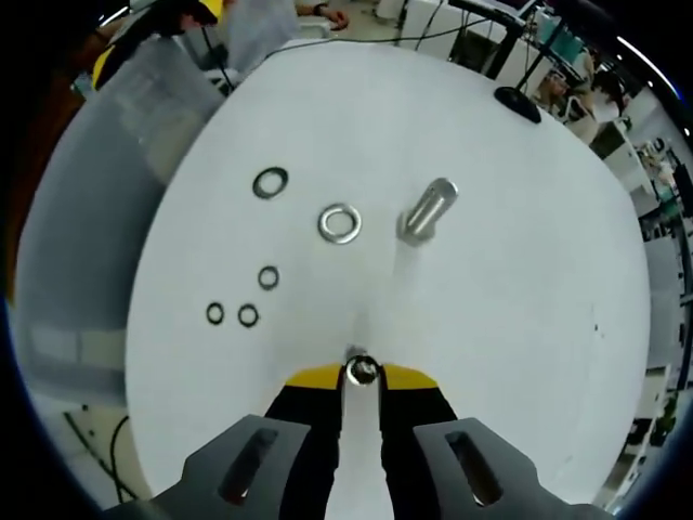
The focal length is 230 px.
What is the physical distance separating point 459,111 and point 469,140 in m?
0.06

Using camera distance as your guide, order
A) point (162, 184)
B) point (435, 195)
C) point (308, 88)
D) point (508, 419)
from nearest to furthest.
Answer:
point (435, 195), point (508, 419), point (162, 184), point (308, 88)

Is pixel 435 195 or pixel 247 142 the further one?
pixel 247 142

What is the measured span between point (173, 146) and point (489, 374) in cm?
43.3

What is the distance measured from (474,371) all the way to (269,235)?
0.676 feet

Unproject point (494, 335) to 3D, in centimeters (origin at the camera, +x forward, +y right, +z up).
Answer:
(16.9, 12.4, -6.2)

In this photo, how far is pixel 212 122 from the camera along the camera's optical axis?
21.3 cm

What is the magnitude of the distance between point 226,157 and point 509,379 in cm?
35.8

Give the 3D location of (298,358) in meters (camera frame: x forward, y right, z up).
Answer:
(0.156, -0.041, -0.068)

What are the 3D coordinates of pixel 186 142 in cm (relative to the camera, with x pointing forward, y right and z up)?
(21.4, -22.3, 16.4)

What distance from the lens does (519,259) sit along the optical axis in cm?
18.8

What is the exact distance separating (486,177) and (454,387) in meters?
0.21

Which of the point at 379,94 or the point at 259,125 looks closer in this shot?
the point at 259,125

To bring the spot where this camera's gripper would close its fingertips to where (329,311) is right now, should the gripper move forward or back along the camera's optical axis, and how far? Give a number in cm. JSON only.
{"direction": "forward", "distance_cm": 4.1}

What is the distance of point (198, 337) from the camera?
0.15 meters

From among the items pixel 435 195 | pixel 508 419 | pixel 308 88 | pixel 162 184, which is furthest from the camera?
pixel 308 88

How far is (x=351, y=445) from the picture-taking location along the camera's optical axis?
0.461ft

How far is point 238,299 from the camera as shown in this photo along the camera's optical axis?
16.3 centimetres

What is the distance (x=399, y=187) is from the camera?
196mm

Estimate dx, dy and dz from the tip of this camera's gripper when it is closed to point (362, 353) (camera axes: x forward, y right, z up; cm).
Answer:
(3.4, 0.2, -0.3)

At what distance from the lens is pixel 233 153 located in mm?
199

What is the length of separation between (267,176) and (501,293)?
241 mm

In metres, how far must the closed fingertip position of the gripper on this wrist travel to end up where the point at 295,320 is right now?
0.06

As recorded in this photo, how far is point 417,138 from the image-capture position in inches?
8.48

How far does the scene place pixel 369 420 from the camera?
0.482 ft

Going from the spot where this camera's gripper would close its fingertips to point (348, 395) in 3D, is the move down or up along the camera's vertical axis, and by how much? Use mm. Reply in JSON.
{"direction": "down", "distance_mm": 35}
